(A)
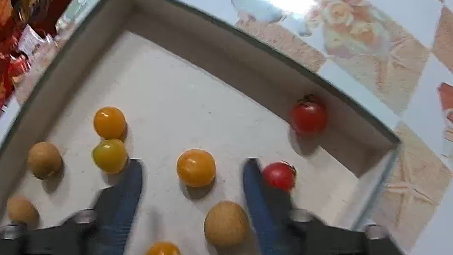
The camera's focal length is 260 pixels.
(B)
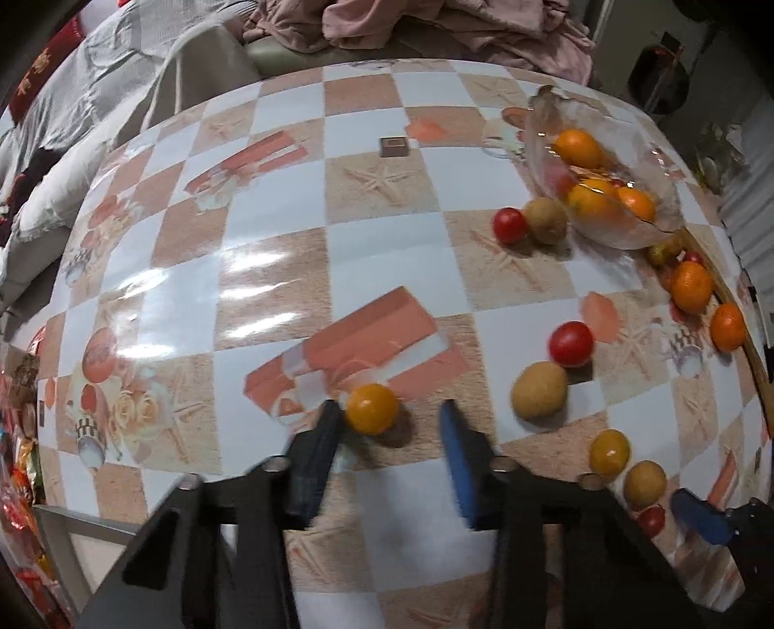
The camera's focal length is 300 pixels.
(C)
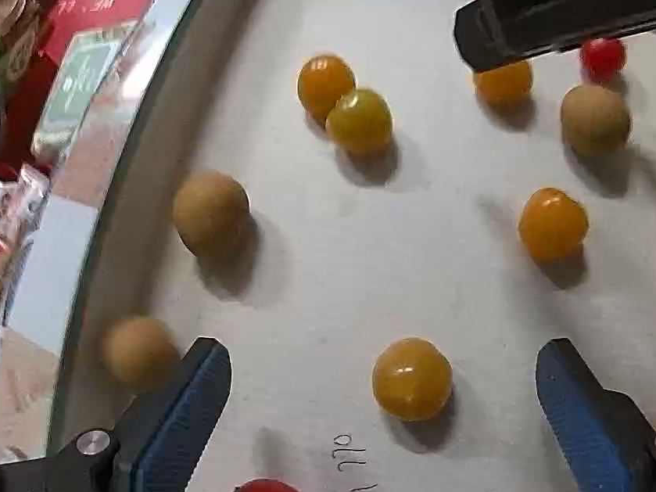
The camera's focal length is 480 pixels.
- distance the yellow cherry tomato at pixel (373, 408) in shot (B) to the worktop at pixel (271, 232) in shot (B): 0.12 meters
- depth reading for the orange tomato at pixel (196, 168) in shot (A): 0.14 meters
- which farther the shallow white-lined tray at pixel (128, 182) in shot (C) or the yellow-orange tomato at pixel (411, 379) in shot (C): the shallow white-lined tray
